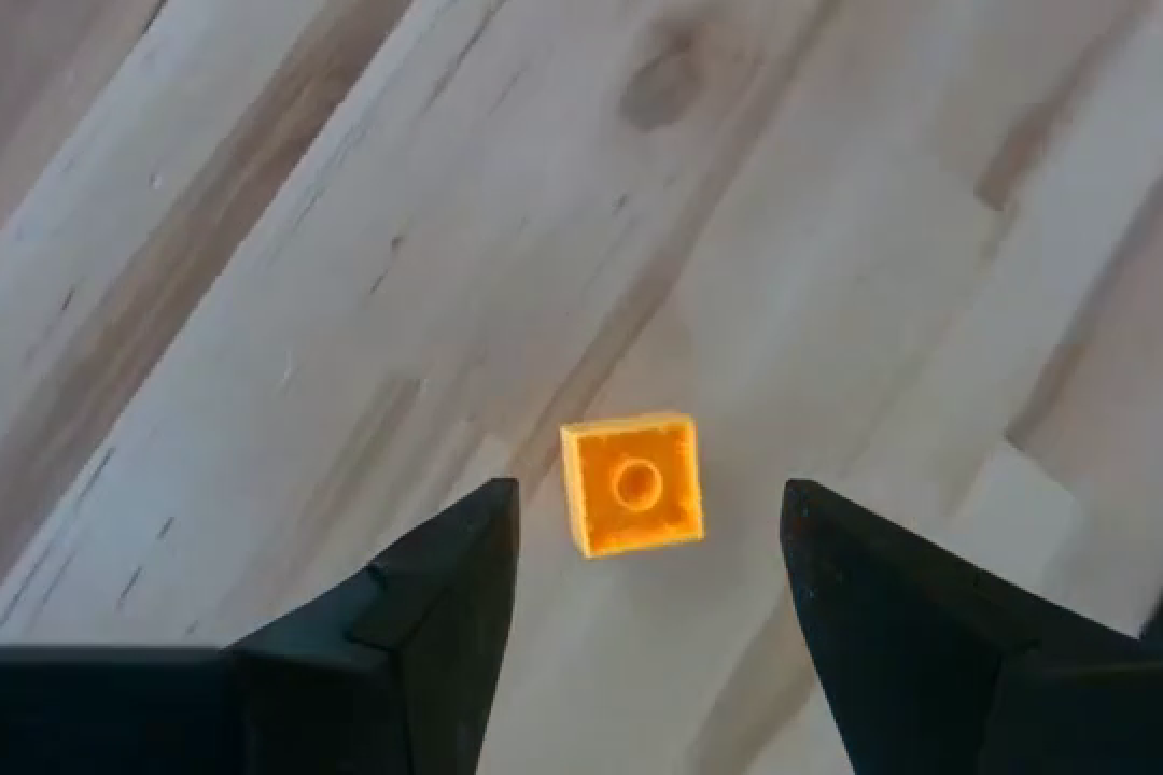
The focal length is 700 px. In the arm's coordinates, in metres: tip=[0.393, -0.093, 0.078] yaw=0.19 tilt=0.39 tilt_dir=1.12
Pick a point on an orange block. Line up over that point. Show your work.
Orange block: pixel (629, 463)
Going straight down, the gripper lands at: (574, 458)
Gap right in the image: about 0.014 m
Gap up in the image: about -0.002 m
Image right, in the arm's axes = (cos(yaw), sin(yaw)) = (cos(0.19), sin(0.19)) = (0.982, 0.189)
Image up, in the arm's axes = (-sin(yaw), cos(yaw)) = (-0.189, 0.982)
Move = gap right * image right + gap up * image up = 0.014 * (0.982, 0.189) + (-0.002) * (-0.189, 0.982) = (0.014, 0.001) m
Goal = tip + move = (0.393, -0.093) + (0.014, 0.001) = (0.407, -0.092) m
Distance to move = sqrt(0.014^2 + 0.001^2) = 0.014 m
Lined up before the move (within 0.02 m)? 0.014 < 0.02, so yes
